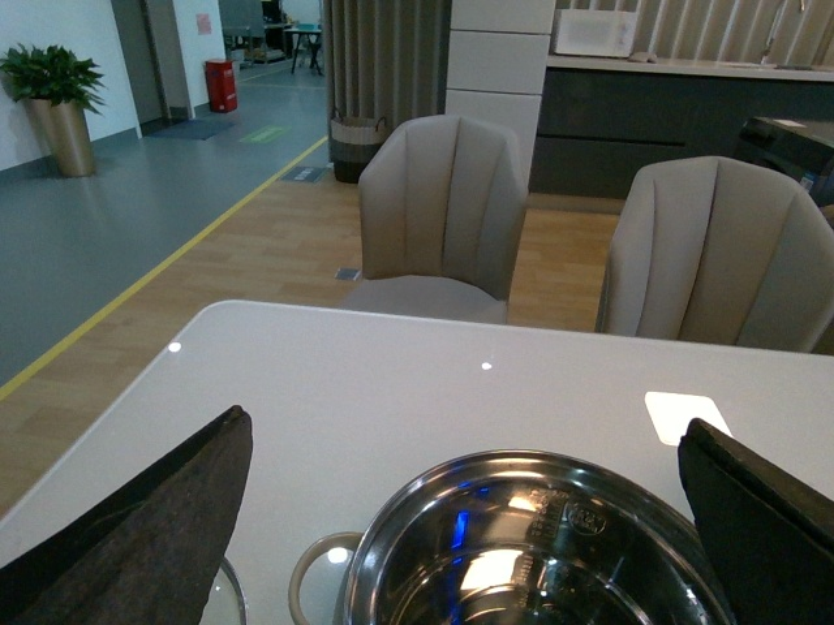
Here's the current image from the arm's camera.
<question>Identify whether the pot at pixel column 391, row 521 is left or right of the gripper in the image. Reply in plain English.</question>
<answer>The lateral correction needed for the pot at pixel column 391, row 521 is to the left.</answer>
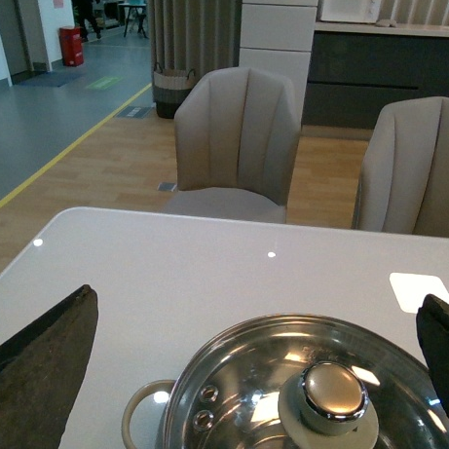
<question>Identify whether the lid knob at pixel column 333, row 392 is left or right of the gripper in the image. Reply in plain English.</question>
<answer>The lateral correction needed for the lid knob at pixel column 333, row 392 is to the right.</answer>
